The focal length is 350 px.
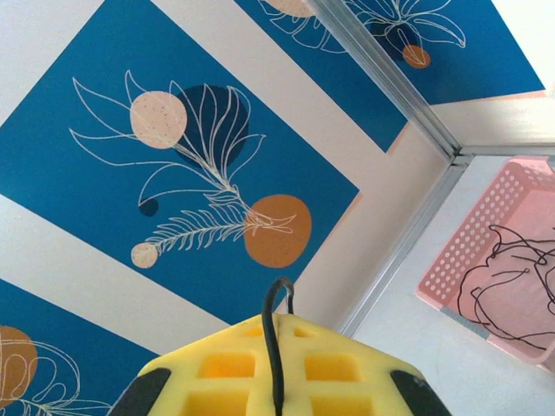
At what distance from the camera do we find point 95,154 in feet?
1.958

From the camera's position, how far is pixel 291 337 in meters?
0.077

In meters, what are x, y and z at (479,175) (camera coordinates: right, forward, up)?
(0.426, 0.724, 0.067)

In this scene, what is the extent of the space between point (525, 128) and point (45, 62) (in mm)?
865

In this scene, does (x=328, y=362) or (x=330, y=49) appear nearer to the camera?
(x=328, y=362)

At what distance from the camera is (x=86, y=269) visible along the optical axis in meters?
0.621

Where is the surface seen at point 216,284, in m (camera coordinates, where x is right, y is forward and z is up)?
(-0.126, 0.712, -0.159)

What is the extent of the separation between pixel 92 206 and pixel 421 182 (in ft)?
2.418

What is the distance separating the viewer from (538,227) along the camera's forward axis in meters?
0.562

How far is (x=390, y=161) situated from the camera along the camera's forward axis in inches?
32.18

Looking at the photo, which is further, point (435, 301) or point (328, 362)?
point (435, 301)

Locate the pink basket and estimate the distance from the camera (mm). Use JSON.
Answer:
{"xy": [453, 260], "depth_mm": 588}

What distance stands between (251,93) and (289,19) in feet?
0.542

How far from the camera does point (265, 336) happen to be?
0.075 metres

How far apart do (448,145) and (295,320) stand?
2.884ft

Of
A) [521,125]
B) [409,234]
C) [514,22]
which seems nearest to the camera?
[514,22]

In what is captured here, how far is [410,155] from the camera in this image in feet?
2.740

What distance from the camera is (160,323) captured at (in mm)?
684
